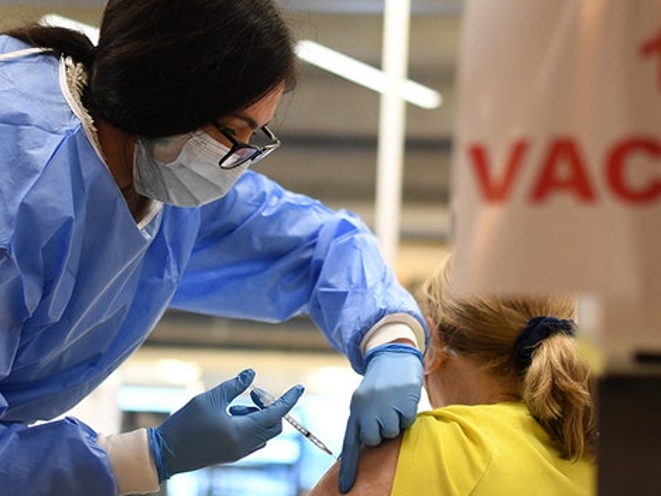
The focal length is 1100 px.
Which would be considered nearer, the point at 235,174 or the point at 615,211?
the point at 615,211

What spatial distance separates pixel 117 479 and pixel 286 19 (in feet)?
2.15

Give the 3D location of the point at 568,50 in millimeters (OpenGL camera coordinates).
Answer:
(150, 124, -692)

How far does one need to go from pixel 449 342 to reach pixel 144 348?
11.1ft

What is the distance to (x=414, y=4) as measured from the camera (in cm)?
470

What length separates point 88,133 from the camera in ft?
4.60

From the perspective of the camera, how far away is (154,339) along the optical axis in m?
5.12

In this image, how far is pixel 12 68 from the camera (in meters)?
1.45

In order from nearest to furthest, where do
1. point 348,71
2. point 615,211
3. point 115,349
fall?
point 615,211, point 115,349, point 348,71

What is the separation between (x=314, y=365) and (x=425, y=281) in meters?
3.06

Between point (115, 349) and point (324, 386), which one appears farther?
point (324, 386)

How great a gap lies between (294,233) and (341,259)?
0.34 ft

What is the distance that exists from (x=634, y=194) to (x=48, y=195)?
2.72 ft

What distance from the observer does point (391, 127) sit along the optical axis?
409 cm

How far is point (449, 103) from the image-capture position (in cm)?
486

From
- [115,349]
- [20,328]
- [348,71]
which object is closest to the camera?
[20,328]

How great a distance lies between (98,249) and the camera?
143cm

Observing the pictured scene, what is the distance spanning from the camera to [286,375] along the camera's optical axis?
15.7ft

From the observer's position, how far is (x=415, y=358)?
1.54m

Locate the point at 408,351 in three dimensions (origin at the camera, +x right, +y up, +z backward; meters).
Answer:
(0.11, -0.15, -1.56)

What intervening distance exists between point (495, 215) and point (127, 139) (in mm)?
880

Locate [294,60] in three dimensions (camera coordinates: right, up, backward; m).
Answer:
(-0.05, 0.26, -1.52)

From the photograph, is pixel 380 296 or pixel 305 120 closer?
pixel 380 296
